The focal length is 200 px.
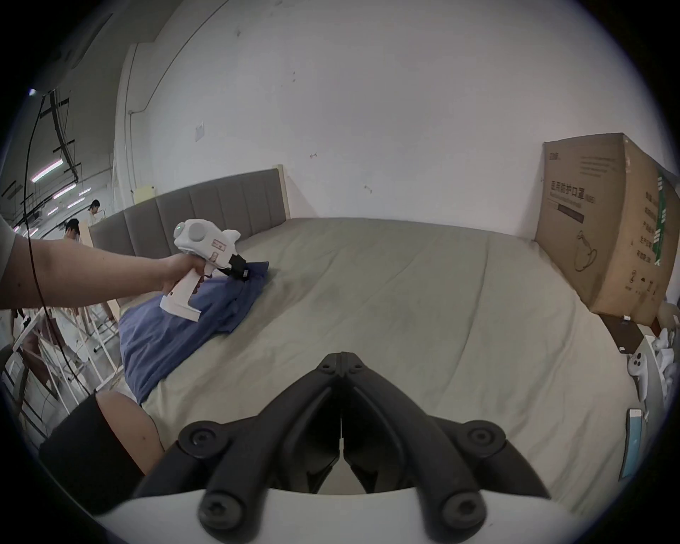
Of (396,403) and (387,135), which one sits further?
(387,135)

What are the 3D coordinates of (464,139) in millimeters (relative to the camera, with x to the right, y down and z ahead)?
(564, -600, 662)

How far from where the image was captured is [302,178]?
1160 millimetres

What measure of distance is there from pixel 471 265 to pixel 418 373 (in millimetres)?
465

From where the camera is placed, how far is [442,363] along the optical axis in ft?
0.966

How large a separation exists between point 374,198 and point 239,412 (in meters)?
1.049

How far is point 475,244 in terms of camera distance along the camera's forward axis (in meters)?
0.721

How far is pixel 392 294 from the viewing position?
487 mm

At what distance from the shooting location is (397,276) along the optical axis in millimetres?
561

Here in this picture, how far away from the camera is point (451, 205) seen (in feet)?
2.758

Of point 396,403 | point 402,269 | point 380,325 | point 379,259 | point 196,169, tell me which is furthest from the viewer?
point 196,169

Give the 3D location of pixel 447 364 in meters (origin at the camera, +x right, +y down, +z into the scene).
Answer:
(0.184, 0.158, 0.289)

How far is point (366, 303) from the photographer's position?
0.464m

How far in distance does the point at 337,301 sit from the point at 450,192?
30.46 inches

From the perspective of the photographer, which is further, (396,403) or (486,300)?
(486,300)

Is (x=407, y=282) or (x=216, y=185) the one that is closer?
(x=407, y=282)

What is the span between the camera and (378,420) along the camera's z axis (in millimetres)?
60

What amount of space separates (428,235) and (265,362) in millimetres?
812

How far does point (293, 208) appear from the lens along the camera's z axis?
1302 millimetres

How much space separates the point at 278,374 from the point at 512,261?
83.3cm

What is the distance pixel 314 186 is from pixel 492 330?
3.761 feet

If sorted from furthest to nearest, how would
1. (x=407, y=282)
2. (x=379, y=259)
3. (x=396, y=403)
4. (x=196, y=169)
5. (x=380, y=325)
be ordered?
(x=196, y=169)
(x=379, y=259)
(x=407, y=282)
(x=380, y=325)
(x=396, y=403)

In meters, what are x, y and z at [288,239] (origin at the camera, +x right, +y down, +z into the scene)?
(-0.253, -0.160, 0.956)
